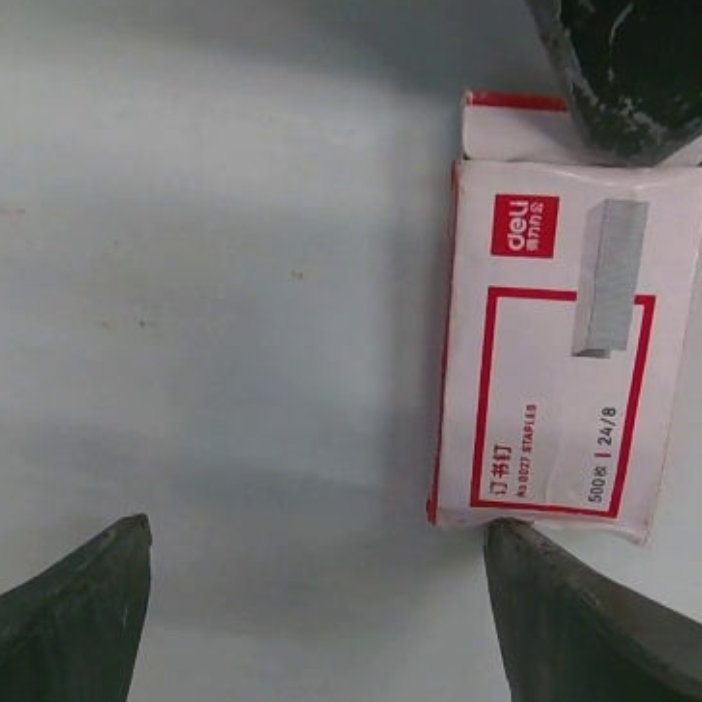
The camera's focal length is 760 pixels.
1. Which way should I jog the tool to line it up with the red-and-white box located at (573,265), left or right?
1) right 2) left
1)
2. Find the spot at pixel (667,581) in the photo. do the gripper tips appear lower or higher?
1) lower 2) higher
2)
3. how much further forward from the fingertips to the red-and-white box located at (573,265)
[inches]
0.3 in
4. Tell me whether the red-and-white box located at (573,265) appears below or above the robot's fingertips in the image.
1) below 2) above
2)
